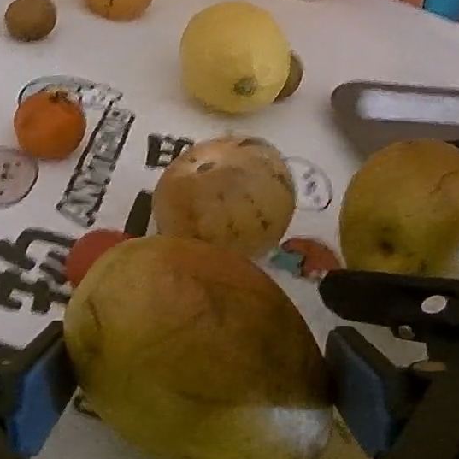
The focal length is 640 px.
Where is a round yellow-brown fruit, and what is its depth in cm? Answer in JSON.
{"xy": [189, 348], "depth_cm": 12.2}
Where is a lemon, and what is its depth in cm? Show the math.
Position in the image: (237, 51)
Edge pixels: (180, 57), (291, 57)
Apparent size = 291 − 180 = 111 px
Physical size ≈ 5.4 cm
Distance = focal length × physical size / apparent size = 640 × 5.4 / 111 = 31.1 cm
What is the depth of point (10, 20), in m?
0.324
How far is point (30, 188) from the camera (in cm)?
23.6
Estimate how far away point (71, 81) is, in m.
0.309
